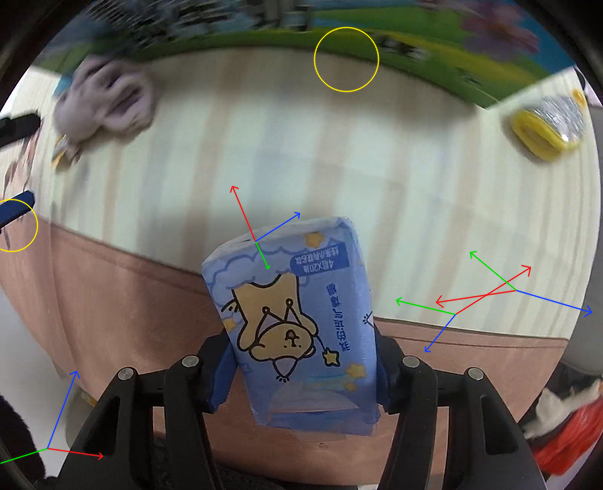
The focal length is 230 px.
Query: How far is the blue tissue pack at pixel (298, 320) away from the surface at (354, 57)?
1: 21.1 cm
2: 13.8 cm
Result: 2
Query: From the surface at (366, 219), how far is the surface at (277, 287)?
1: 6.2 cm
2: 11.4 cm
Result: 1
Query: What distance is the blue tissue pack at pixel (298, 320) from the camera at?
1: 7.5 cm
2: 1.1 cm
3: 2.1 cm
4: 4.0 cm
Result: 1
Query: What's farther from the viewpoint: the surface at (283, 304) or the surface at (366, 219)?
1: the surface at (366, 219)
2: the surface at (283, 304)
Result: 1
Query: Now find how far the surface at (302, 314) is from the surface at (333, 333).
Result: 1.2 cm
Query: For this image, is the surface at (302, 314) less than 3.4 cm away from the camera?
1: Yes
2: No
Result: 2
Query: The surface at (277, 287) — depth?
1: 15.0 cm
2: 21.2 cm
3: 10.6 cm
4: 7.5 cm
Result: 4
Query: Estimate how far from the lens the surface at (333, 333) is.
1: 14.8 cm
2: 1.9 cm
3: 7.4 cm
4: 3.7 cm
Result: 3
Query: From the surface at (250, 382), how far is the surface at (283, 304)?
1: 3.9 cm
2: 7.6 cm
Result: 1
